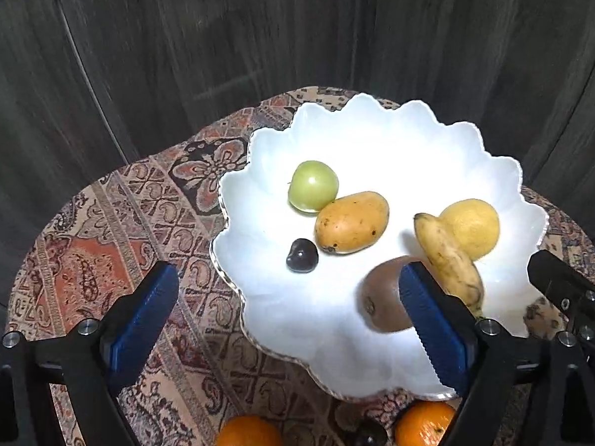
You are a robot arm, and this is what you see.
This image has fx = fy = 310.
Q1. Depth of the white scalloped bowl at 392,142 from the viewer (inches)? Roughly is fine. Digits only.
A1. 12

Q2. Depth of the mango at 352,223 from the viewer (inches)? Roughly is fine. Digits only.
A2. 10

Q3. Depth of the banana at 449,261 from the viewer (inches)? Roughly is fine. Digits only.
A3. 8

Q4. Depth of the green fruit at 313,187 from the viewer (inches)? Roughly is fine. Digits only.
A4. 10

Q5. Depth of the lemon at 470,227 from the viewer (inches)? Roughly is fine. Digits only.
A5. 9

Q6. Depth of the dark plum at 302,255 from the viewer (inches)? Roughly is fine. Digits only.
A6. 9

